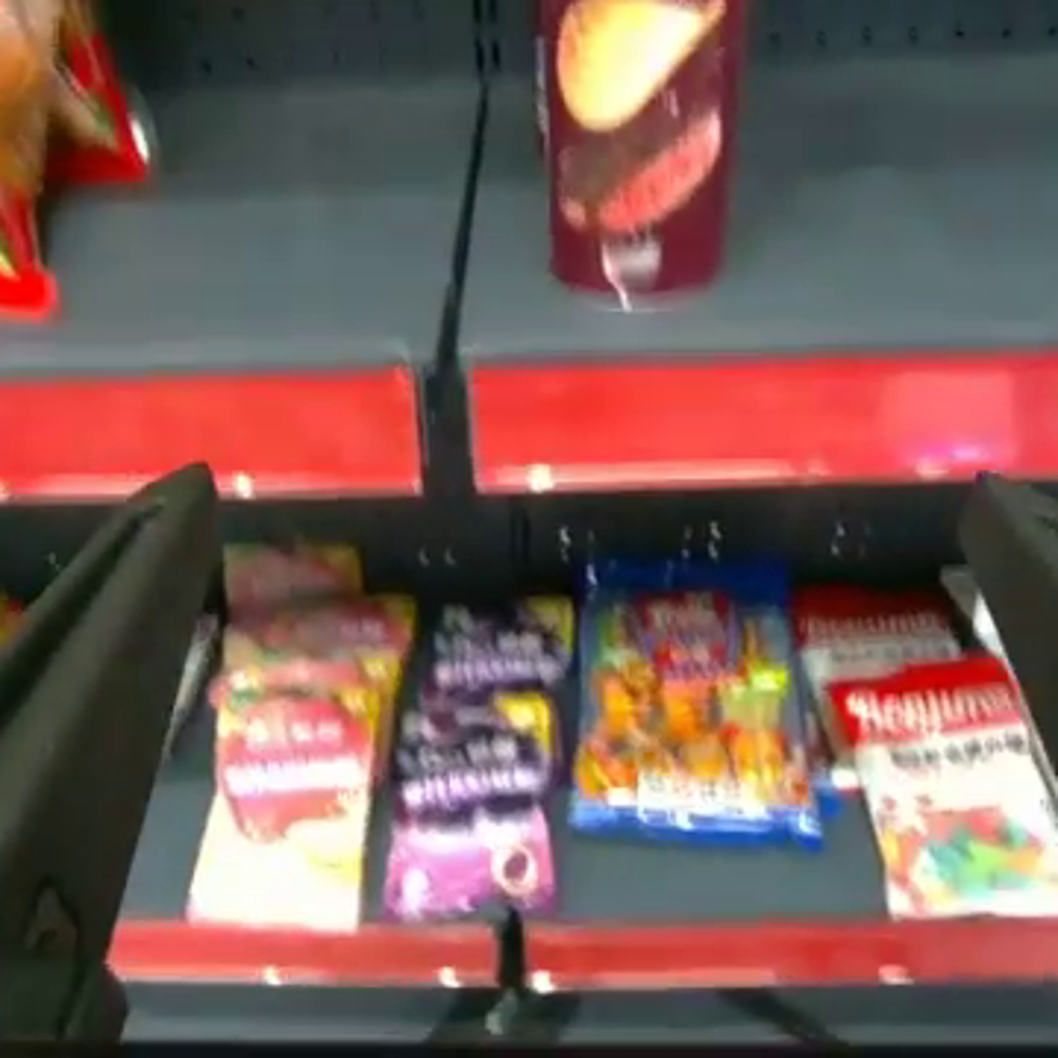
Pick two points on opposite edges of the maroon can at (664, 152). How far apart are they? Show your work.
Real size ≈ 6.0 cm
Edge pixels: (548, 152), (730, 152)
Size in pixels = 730 − 548 = 182 px
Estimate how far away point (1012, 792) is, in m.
0.622
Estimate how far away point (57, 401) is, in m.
0.336
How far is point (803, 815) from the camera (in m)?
0.618
